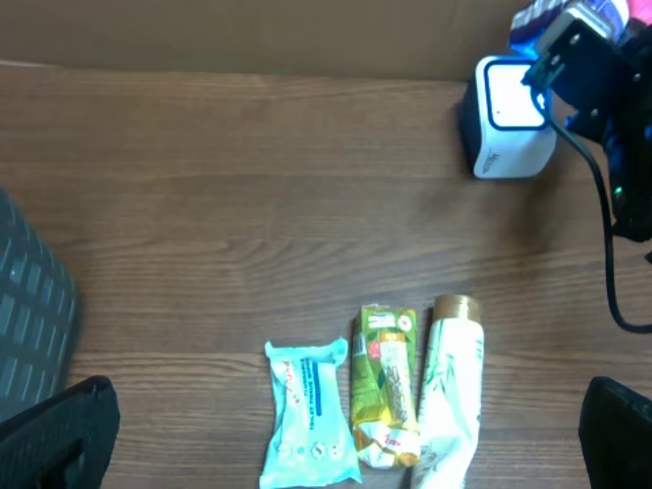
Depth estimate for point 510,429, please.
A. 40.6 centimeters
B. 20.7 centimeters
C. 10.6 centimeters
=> A.
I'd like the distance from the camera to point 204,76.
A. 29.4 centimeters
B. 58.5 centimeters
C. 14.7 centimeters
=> B.
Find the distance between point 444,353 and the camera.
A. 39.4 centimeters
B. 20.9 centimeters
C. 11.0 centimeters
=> A.
